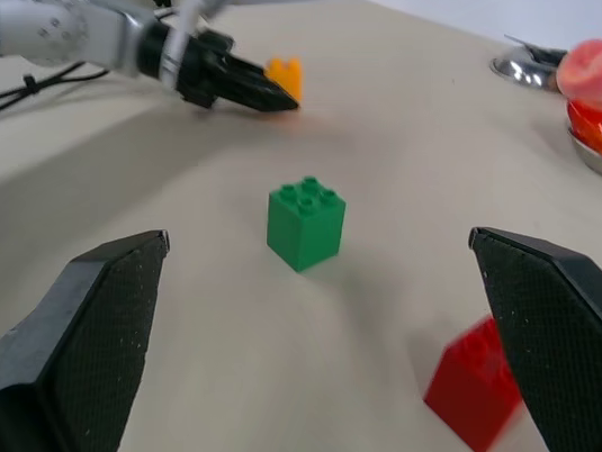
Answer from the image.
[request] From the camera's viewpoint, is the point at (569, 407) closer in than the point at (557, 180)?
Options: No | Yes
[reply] Yes
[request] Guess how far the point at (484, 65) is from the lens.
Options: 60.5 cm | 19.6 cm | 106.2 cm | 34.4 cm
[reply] 60.5 cm
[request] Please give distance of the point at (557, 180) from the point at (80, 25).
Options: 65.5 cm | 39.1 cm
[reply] 39.1 cm
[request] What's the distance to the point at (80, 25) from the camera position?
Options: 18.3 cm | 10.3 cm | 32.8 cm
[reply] 32.8 cm
